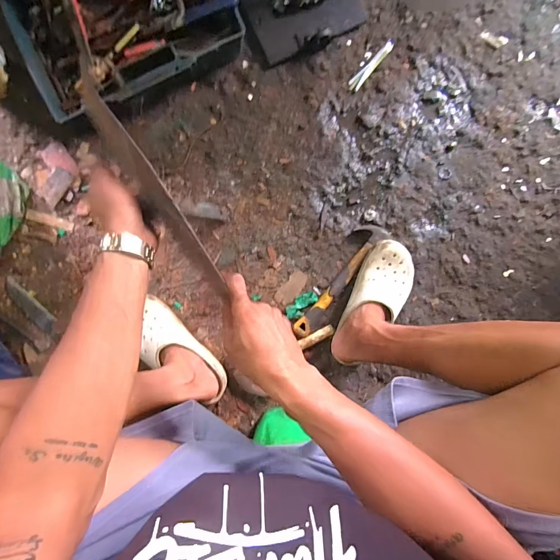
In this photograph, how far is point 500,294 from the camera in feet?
2.324

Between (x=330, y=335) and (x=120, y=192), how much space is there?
18.85 inches

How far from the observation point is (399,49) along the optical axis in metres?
0.755

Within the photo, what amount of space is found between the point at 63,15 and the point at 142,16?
0.156m

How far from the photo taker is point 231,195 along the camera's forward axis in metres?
0.749

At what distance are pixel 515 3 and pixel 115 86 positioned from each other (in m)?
0.863

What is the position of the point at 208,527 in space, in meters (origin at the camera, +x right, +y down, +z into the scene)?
(-0.055, 0.191, 0.265)

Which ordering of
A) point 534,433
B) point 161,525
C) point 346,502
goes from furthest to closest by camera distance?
point 534,433, point 346,502, point 161,525

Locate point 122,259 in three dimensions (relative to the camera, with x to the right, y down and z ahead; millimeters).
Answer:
(-167, -22, 364)

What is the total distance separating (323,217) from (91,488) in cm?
60.1

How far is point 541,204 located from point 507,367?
1.630ft

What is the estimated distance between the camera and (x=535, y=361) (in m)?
0.374

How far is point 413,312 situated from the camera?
0.723 m

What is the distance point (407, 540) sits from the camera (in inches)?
10.26

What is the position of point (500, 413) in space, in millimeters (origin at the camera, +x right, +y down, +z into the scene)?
(241, 146, 377)

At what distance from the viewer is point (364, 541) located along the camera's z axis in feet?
0.865

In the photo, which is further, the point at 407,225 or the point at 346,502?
the point at 407,225

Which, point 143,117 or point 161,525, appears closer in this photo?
point 161,525

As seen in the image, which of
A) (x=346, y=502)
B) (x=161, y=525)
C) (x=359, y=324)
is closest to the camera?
(x=161, y=525)

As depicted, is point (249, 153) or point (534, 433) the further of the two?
point (249, 153)

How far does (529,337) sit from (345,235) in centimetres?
40.8

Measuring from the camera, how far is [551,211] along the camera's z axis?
0.717 metres

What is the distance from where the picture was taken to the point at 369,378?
0.710m
